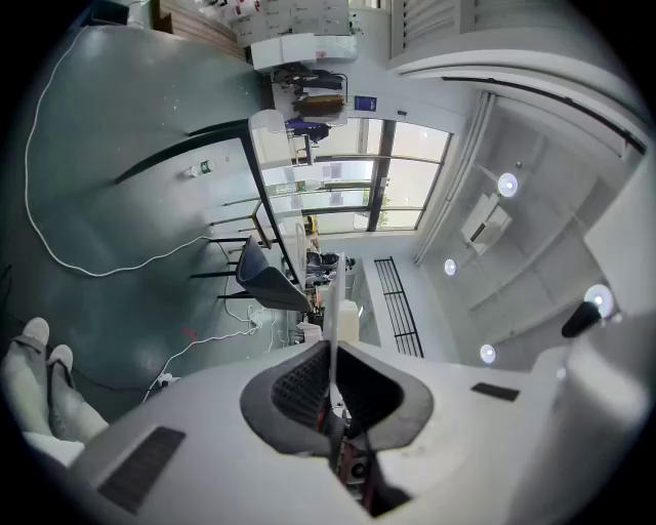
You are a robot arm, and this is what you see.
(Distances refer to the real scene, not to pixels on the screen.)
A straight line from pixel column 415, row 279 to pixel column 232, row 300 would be 6.08 m long.
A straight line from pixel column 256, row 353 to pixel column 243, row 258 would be 1.35 m long.
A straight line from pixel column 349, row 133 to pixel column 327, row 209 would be 2.26 m long.
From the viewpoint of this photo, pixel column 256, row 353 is 1.60 m away.
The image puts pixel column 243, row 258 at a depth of 0.90 m.
